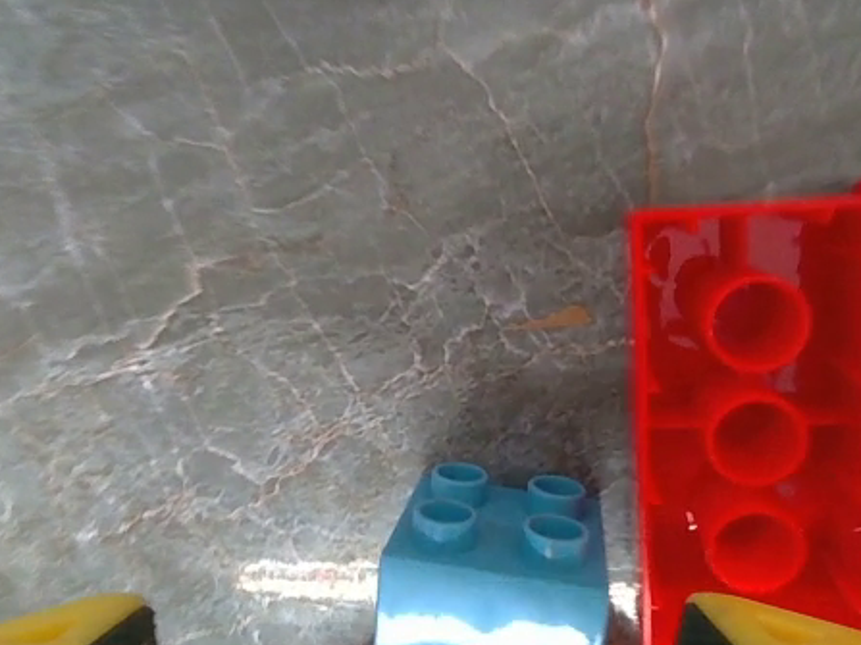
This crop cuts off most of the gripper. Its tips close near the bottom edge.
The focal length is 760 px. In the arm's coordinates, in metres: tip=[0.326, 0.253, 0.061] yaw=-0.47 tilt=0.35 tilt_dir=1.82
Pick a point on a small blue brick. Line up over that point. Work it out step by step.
Small blue brick: at (492, 592)
Spot straight below the gripper: (434, 583)
Error right in the picture ≈ 0.008 m
Error up in the picture ≈ 0.000 m
Picture right, in the arm's axes = (cos(yaw), sin(yaw)) = (cos(-0.47), sin(-0.47)) = (0.892, -0.453)
Picture up, in the arm's axes = (-sin(yaw), cos(yaw)) = (0.453, 0.892)
Move = error right × picture right + error up × picture up = 0.008 × (0.892, -0.453) + 0.000 × (0.453, 0.892) = (0.007, -0.004) m
New position = tip + move = (0.326, 0.253) + (0.007, -0.004) = (0.333, 0.249) m
Distance to move = √(0.007² + (-0.004)²) = 0.008 m
Lined up before moving (within 0.02 m)? 0.008 < 0.02, so yes
